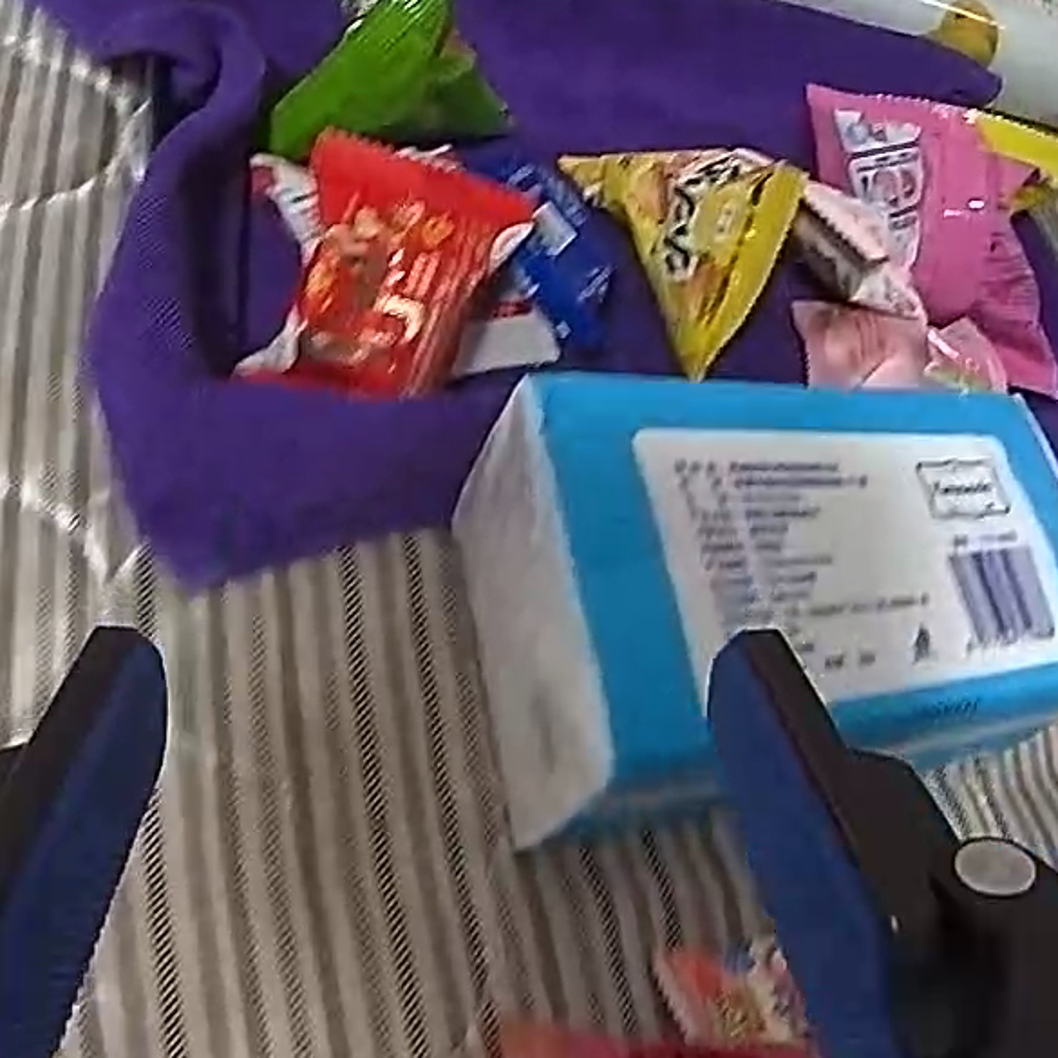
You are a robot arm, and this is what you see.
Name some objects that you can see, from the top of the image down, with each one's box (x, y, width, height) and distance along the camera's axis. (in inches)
- pink snack packet: [807, 85, 251, 313], 13.0 in
- red snack packet: [288, 132, 247, 266], 10.2 in
- yellow snack packet: [559, 148, 246, 230], 11.8 in
- pink snack packet: [792, 302, 217, 89], 12.7 in

